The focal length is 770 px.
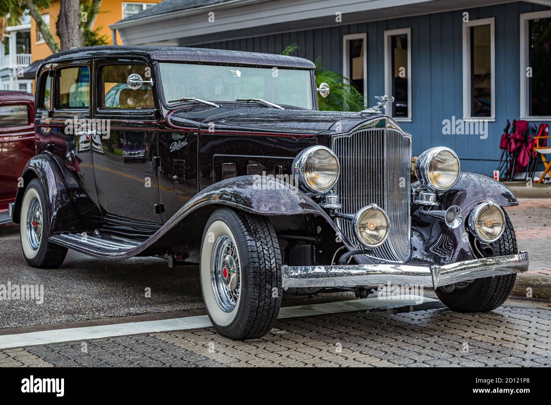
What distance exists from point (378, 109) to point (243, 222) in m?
1.60

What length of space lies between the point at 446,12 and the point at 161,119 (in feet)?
28.9

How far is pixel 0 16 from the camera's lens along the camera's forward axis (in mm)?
22047

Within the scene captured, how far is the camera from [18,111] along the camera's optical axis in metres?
9.91

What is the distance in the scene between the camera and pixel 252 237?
4555 mm

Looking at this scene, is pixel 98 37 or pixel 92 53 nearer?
pixel 92 53

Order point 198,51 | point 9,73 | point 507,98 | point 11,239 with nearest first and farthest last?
point 198,51 < point 11,239 < point 507,98 < point 9,73

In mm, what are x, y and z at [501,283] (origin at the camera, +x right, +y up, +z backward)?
(1559, -560, -5309)

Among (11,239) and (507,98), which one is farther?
(507,98)

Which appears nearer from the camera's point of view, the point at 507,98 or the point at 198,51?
the point at 198,51

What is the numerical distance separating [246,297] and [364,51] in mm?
11437

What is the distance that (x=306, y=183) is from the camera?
4.78 metres

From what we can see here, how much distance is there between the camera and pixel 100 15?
35250 mm

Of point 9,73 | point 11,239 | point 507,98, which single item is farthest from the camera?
point 9,73

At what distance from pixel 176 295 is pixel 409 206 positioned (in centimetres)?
208

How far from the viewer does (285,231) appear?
509 cm

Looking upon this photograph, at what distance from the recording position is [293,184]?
502cm

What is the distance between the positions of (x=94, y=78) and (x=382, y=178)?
10.1 feet

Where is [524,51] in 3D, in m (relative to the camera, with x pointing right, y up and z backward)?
(3.98, 2.42, -12.34)

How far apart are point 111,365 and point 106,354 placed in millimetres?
243

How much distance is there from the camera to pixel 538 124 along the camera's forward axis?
1238 centimetres

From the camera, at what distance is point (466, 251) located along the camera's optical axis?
5.00 metres

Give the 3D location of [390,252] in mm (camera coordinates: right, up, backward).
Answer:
(762, -333, -5098)
